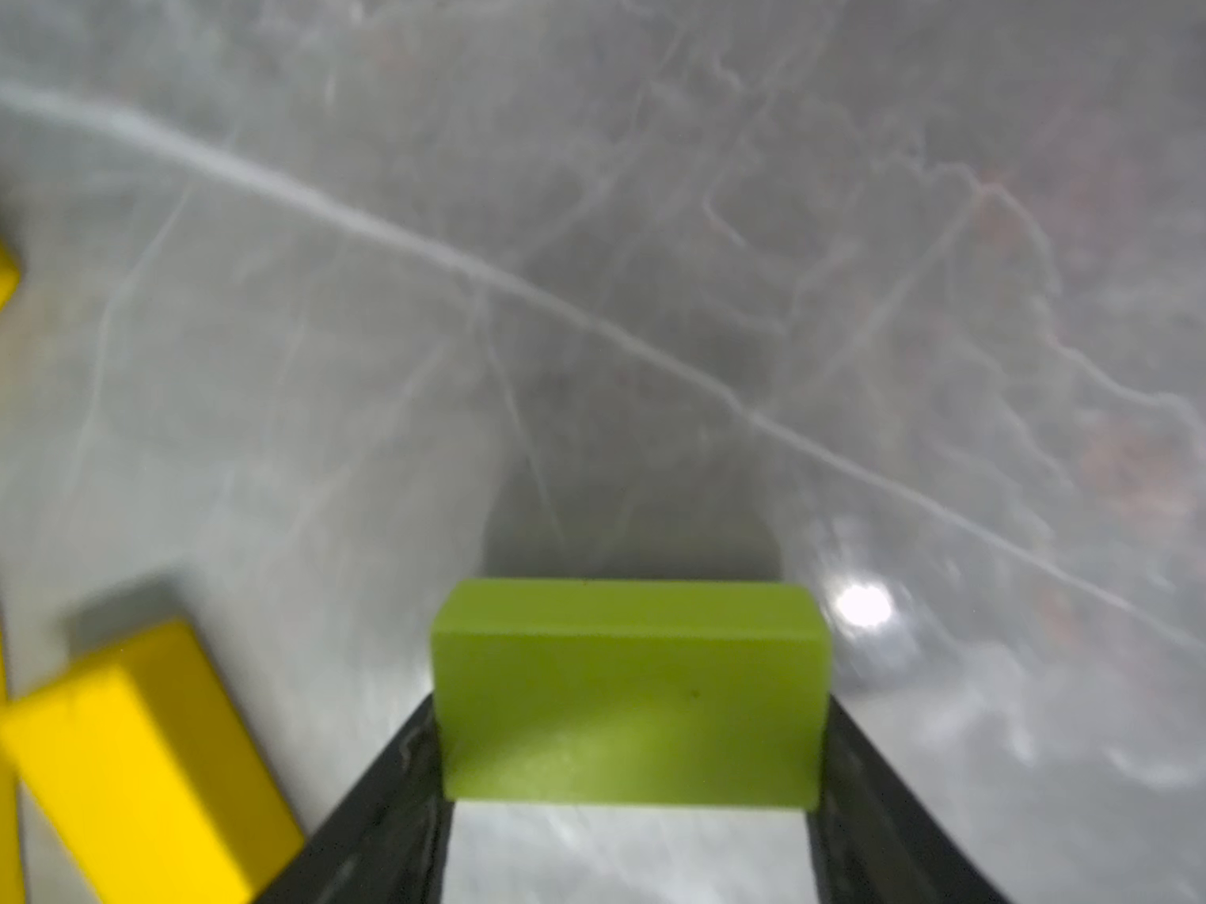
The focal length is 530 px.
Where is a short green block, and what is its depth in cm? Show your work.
Location: (613, 691)
Opposite edges: (435, 687), (827, 697)
Span in pixels = sqrt((827 - 435)^2 + (697 - 687)^2) = 392 px
Physical span: about 5.8 cm
Depth = focal length * physical span / span in pixels = 530 * 5.8 / 392 = 7.8 cm
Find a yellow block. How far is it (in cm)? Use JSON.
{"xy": [127, 743], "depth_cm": 9.6}
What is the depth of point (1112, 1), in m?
0.079
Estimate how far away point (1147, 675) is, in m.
0.099
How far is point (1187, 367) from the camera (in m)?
0.088
